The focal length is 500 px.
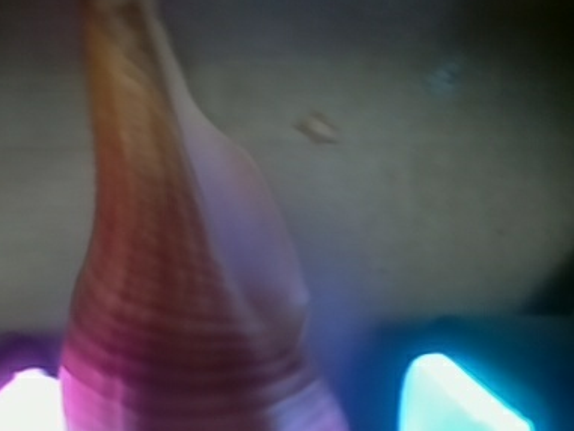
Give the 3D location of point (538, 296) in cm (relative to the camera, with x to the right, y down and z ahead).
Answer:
(4.1, 1.3, 8.6)

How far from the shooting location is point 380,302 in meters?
0.081

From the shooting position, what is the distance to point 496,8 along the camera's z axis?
79mm

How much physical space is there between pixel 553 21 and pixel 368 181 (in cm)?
4.0

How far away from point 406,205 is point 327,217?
0.041 ft

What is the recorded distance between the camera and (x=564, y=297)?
3.44 inches

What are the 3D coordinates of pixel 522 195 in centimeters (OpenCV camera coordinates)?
(3.8, -0.3, 8.4)

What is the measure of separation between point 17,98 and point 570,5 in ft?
0.283

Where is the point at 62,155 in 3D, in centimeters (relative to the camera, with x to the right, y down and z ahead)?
(-3.2, -0.8, 6.7)

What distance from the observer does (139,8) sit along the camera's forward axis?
0.067 m

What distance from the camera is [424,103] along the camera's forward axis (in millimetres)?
80

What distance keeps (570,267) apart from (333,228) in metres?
0.042

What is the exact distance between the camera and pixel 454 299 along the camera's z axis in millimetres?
83

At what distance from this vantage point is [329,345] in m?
0.080

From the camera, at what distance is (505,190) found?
0.083m

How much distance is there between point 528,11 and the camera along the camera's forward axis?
80 millimetres
